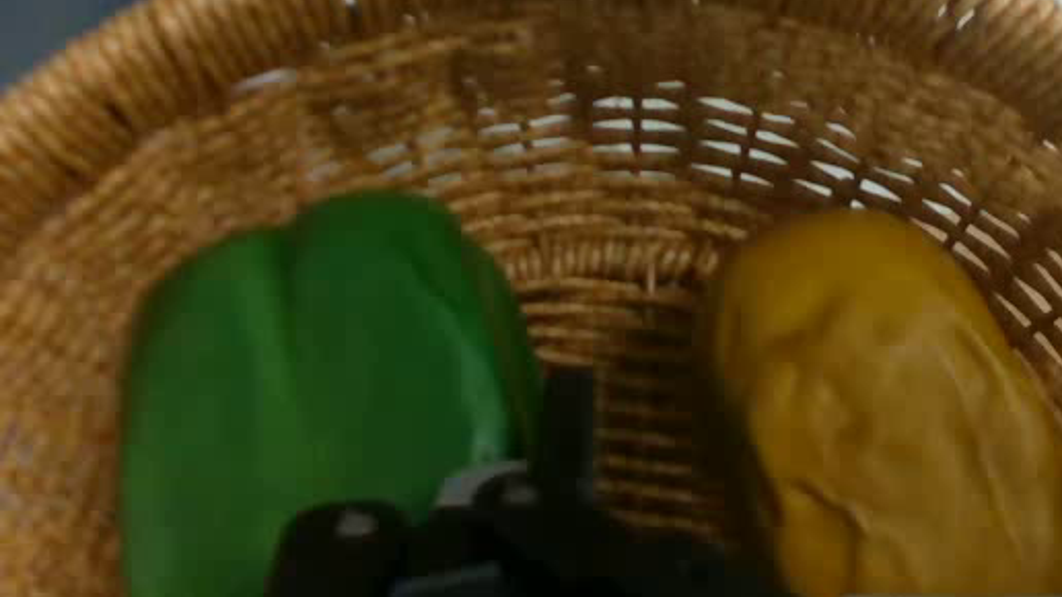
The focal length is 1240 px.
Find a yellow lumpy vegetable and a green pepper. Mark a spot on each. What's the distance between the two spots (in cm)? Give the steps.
Yellow lumpy vegetable: at (886, 398), depth ≈ 18.7 cm
Green pepper: at (311, 390), depth ≈ 18.4 cm
Difference in the image plane ≈ 8.5 cm
Depth difference = 18.7 - 18.4 = 0.3 cm
Straight-line distance = √(difference in the image plane² + depth difference²) = √(8.5² + 0.3²) = 8.5 cm
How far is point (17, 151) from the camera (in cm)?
19.3
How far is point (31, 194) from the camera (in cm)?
20.0
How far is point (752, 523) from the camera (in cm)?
19.3
